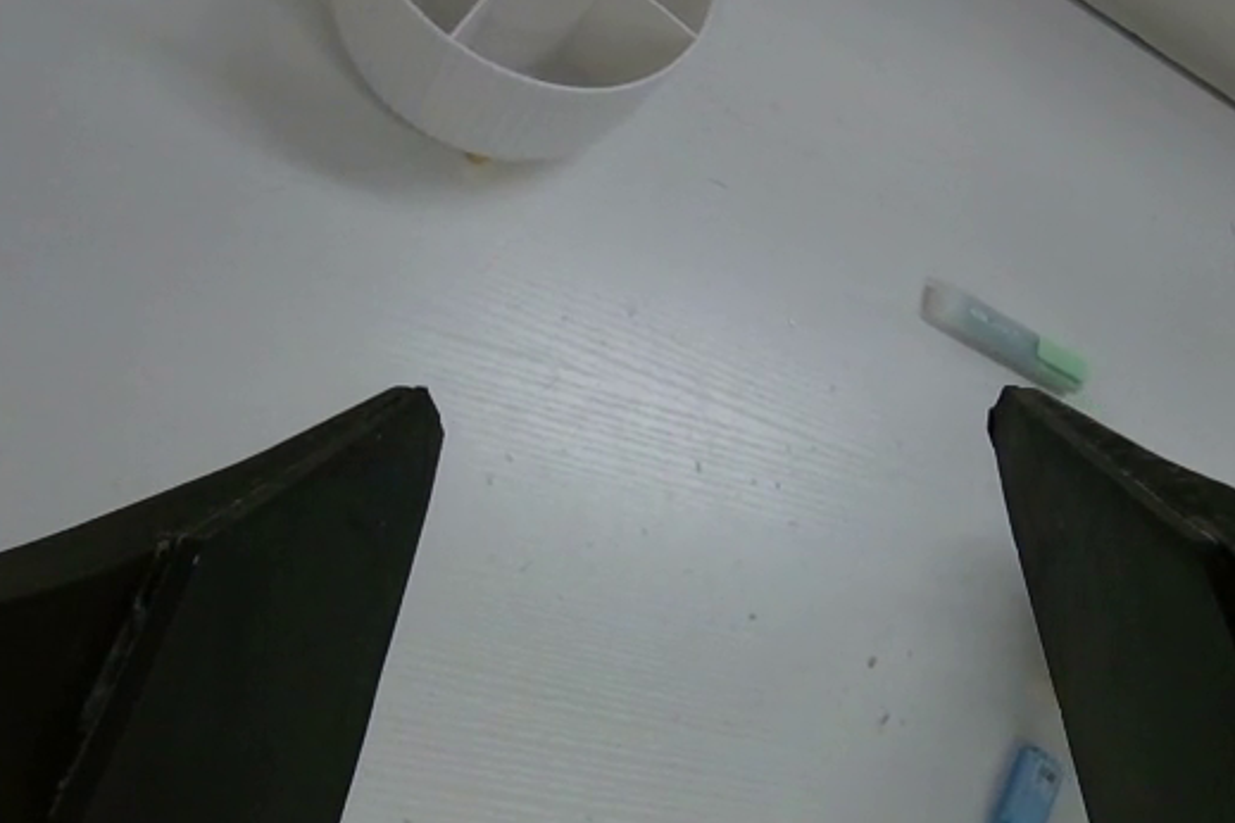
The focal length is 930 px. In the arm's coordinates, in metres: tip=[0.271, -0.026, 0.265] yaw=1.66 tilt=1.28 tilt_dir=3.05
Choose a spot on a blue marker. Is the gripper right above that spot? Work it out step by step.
Blue marker: at (1033, 783)
Going straight down, the gripper lands at: (406, 541)
Offset right in the picture: about 0.317 m
Offset up in the picture: about -0.109 m
Picture right, in the arm's axes = (cos(yaw), sin(yaw)) = (cos(1.66), sin(1.66)) = (-0.089, 0.996)
Picture up, in the arm's axes = (-sin(yaw), cos(yaw)) = (-0.996, -0.089)
Move = offset right * picture right + offset up * picture up = 0.317 * (-0.089, 0.996) + (-0.109) * (-0.996, -0.089) = (0.080, 0.325) m
Target = tip + move = (0.271, -0.026) + (0.080, 0.325) = (0.351, 0.299) m
Distance to move = sqrt(0.080^2 + 0.325^2) = 0.335 m
Lined up (within 0.02 m)? 0.335 >= 0.02, so no
